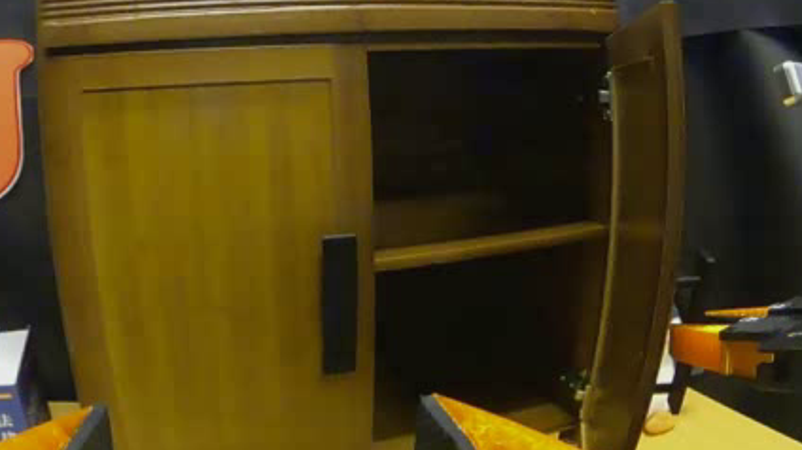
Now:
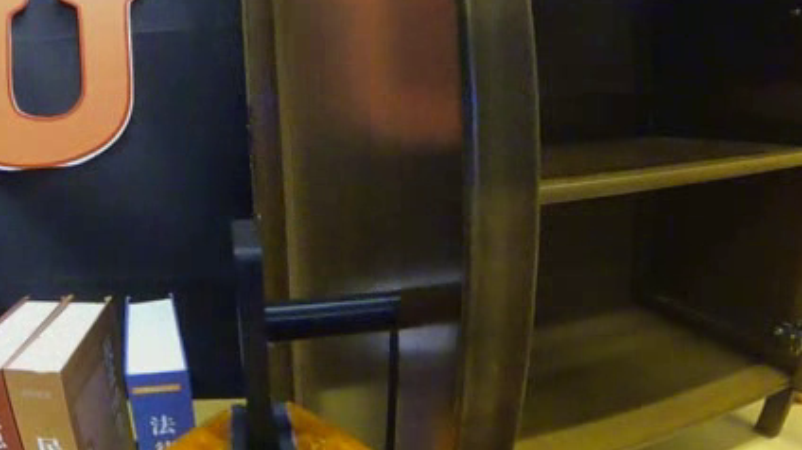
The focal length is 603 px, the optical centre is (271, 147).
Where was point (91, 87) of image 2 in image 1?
out of view
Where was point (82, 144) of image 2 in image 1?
out of view
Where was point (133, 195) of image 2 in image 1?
[26, 232]
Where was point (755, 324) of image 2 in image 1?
[548, 364]
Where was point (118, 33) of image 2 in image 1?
[9, 97]
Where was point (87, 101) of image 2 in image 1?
out of view
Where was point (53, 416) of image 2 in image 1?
out of view
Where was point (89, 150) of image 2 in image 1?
out of view
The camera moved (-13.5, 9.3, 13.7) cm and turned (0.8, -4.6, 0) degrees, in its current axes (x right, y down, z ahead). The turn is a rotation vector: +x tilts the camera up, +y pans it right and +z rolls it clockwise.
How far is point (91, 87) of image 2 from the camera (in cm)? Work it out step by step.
Match in image 1: out of view, so can't triangulate
Estimated depth ≈ 74.7 cm
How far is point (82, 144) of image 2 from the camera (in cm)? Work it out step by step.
Match in image 1: out of view, so can't triangulate
Estimated depth ≈ 74.8 cm
